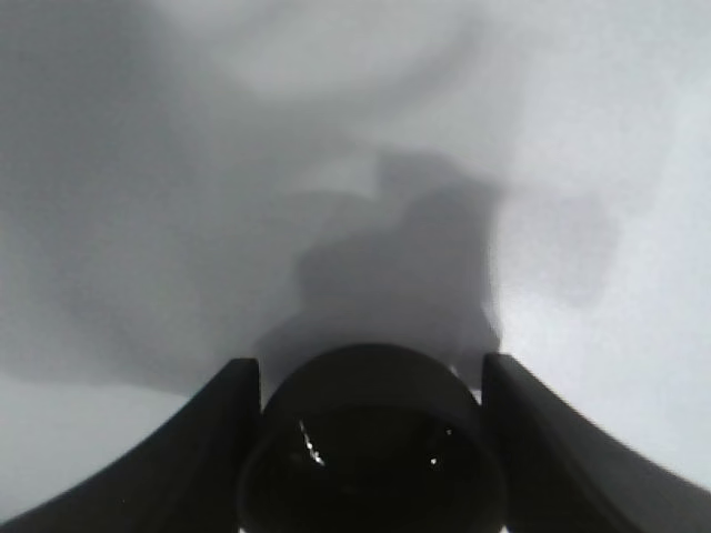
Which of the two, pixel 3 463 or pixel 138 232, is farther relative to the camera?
pixel 3 463

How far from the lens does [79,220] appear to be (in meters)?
0.14

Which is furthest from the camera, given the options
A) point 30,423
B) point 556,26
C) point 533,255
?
point 30,423

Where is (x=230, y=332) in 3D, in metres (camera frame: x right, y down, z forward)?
(-0.033, 0.022, 0.146)

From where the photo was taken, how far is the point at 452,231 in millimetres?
136

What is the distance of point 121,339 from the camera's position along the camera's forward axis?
5.83 inches

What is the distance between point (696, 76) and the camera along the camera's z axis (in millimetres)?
119

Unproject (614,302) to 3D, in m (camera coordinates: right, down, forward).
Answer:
(0.065, 0.014, 0.140)

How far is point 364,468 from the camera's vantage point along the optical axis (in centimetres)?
14.1

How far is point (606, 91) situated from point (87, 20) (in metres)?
0.11

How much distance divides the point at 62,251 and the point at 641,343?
0.489 ft

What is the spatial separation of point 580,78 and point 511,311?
2.28 inches

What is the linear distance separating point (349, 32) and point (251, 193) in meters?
0.04

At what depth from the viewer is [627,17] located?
11.5 centimetres

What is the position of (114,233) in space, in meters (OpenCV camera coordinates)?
(-0.059, -0.003, 0.138)

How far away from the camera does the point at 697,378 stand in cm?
14.9

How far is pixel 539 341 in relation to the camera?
0.15 m

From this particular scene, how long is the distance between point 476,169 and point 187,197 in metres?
0.07

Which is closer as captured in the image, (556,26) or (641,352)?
(556,26)

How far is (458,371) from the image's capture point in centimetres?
10.7

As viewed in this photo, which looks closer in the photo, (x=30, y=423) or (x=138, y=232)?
(x=138, y=232)

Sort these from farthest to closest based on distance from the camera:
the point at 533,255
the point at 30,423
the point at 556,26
the point at 30,423
the point at 533,255
the point at 556,26

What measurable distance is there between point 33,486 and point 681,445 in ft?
0.63
